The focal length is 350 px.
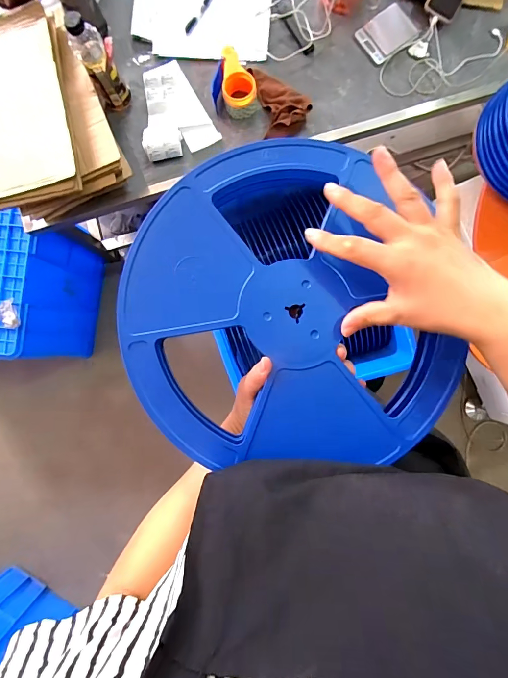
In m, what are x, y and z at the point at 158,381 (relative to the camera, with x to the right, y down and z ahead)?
(-0.088, 0.039, 0.319)

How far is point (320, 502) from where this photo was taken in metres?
0.254

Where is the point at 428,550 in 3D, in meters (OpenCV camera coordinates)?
(0.102, 0.124, 0.208)

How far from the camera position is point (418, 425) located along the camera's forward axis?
325 millimetres

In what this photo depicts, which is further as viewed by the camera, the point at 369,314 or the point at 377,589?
the point at 369,314

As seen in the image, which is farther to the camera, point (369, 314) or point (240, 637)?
point (369, 314)

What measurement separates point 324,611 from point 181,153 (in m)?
0.943

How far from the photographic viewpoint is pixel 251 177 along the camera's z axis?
1.079 feet

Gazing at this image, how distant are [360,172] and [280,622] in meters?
0.350

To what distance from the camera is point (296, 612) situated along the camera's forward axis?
19.8 cm

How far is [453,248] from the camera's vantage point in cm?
27.4

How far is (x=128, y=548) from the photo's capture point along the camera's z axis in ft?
1.119

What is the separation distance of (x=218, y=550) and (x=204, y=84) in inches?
40.36

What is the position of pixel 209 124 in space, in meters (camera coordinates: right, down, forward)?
(-0.114, -0.547, 0.879)

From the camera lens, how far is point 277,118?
848 mm

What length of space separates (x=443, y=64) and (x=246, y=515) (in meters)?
1.137

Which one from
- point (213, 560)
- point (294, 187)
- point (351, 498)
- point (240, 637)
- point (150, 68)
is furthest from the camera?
point (150, 68)

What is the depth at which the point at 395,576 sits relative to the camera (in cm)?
20.2

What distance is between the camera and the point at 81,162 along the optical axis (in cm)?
79.1

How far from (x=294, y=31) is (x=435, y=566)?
3.687 ft

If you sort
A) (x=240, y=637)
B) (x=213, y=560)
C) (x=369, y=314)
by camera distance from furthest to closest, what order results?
(x=369, y=314) → (x=213, y=560) → (x=240, y=637)

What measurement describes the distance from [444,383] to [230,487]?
217mm

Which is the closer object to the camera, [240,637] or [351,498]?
[240,637]
